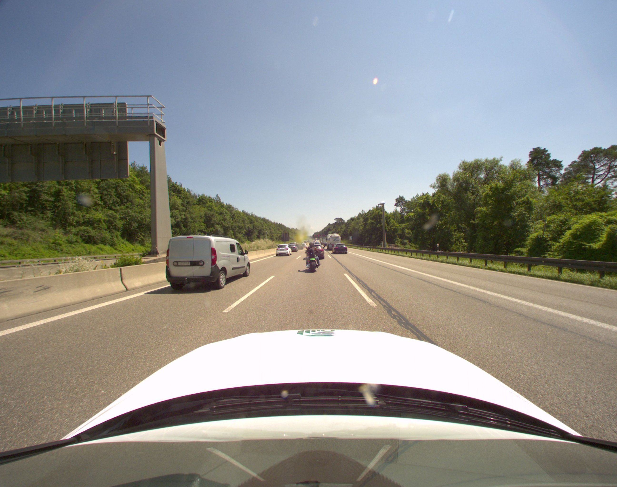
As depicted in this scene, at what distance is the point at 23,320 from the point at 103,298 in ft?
6.70

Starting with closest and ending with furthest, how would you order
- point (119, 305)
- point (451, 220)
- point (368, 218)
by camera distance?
point (119, 305)
point (451, 220)
point (368, 218)

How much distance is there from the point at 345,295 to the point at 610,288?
8015mm

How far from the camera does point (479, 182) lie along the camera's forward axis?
29284 millimetres

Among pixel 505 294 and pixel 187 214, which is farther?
pixel 187 214

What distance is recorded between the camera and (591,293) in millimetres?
6387

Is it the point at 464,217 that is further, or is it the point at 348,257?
the point at 464,217

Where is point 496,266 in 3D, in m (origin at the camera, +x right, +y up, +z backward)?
(9.91, -1.29, -12.45)

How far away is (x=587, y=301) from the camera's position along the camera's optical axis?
553 cm

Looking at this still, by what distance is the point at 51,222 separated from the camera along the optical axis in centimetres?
3263

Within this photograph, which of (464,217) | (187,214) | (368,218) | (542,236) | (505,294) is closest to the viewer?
(505,294)

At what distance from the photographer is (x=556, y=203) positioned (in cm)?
2673

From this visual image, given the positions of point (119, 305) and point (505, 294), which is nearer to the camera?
point (119, 305)

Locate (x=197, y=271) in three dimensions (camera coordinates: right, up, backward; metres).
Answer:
(-3.64, -0.91, -7.26)

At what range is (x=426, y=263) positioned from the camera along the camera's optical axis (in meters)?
16.1

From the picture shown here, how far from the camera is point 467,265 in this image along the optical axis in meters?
14.1

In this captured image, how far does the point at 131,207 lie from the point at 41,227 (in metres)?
13.0

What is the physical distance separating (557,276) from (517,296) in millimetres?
4790

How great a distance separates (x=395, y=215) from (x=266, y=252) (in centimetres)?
6075

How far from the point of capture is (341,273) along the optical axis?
37.9 ft

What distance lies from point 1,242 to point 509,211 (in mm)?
55324

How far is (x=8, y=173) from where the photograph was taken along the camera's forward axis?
12.2 meters

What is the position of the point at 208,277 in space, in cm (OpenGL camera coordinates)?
(-330, -110, -732)
